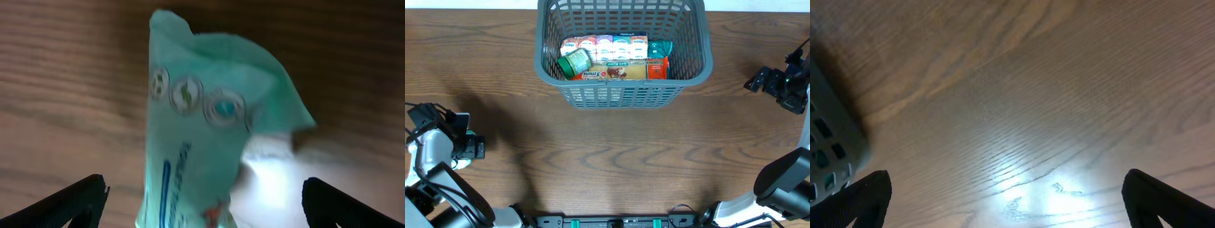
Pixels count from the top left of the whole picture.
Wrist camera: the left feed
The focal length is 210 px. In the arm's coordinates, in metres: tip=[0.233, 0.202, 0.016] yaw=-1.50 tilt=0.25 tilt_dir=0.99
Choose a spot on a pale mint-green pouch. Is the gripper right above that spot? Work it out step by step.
Pale mint-green pouch: pixel (202, 126)
Spot straight below the gripper: (202, 187)
Offset right in the picture ≈ 0.002 m
Offset up in the picture ≈ 0.035 m
Picture right, in the arm's axes = (cos(yaw), sin(yaw)) = (cos(-1.50), sin(-1.50)) = (0.071, -0.997)
Picture up, in the arm's axes = (-sin(yaw), cos(yaw)) = (0.997, 0.071)
Move = offset right × picture right + offset up × picture up = 0.002 × (0.071, -0.997) + 0.035 × (0.997, 0.071) = (0.035, 0.000) m
New position = tip + move = (0.233, 0.202) + (0.035, 0.000) = (0.268, 0.202) m
Length of the move = √(0.035² + 0.000²) = 0.035 m
Lined up (within 0.02 m)? 0.035 ≥ 0.02, so no
